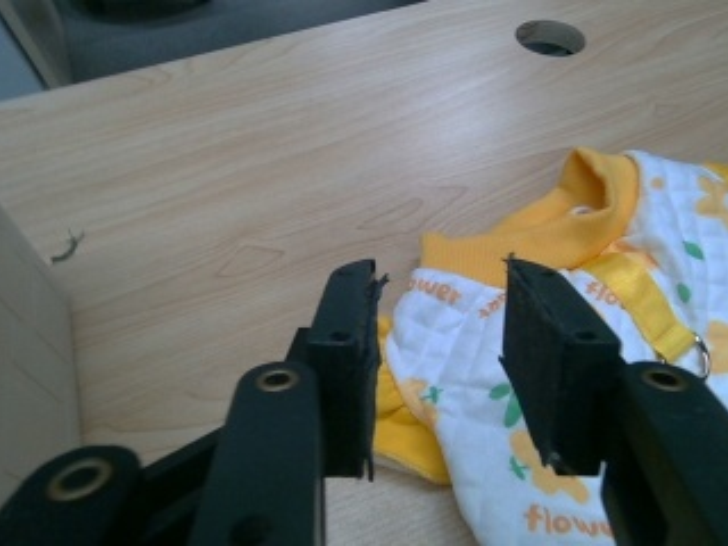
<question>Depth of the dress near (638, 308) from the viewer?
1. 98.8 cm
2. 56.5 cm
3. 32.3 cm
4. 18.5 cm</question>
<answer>4</answer>
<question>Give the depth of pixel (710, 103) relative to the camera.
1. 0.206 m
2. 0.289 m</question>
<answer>2</answer>
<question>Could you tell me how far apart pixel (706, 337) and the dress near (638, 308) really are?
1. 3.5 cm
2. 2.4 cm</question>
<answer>1</answer>
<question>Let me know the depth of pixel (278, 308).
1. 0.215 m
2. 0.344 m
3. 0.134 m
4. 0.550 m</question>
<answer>1</answer>
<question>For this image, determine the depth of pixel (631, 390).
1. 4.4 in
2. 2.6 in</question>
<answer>2</answer>
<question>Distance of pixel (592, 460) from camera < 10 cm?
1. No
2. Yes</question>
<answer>2</answer>
